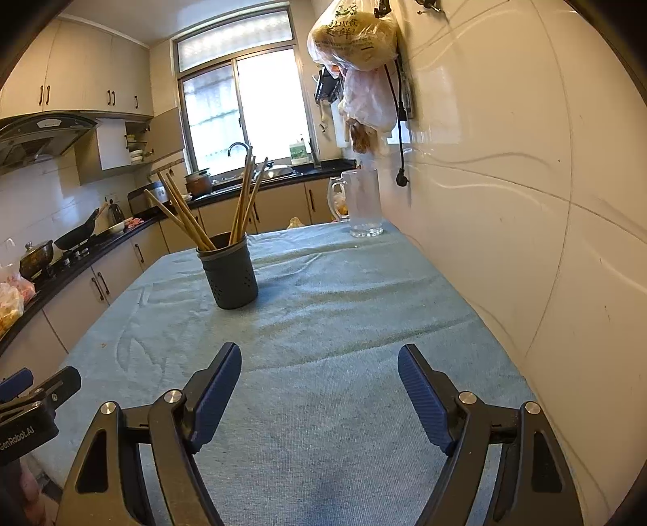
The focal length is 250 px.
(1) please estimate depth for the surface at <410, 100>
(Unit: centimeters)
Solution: 49.1 cm
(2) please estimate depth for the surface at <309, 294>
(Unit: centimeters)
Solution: 37.3 cm
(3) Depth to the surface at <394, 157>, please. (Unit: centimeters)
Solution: 75.8 cm
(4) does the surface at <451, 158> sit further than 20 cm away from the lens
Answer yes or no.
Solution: yes
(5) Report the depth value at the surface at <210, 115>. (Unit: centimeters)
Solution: 175.4 cm
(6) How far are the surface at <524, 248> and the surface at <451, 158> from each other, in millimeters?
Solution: 262 mm
